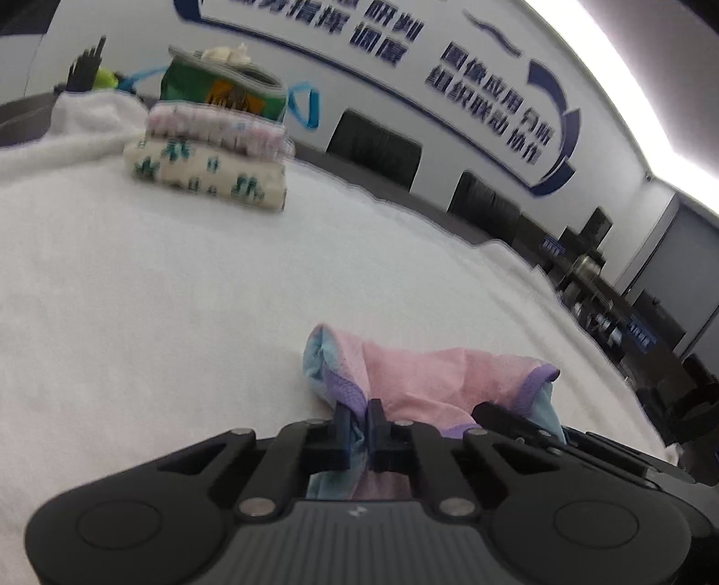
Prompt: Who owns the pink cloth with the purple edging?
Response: I can't tell from the photo who owns it.

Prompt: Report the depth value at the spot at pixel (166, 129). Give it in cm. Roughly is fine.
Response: 28 centimetres.

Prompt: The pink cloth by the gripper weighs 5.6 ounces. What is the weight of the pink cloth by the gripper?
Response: 5.6 ounces

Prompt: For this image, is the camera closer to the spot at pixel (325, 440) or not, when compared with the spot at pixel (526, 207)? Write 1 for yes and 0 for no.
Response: 1

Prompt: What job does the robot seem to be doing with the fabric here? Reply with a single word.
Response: Folding

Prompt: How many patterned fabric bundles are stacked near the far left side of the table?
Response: Two bundles

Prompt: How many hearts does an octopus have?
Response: Three hearts

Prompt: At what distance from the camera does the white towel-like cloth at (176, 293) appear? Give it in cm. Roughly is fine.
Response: 19 centimetres.

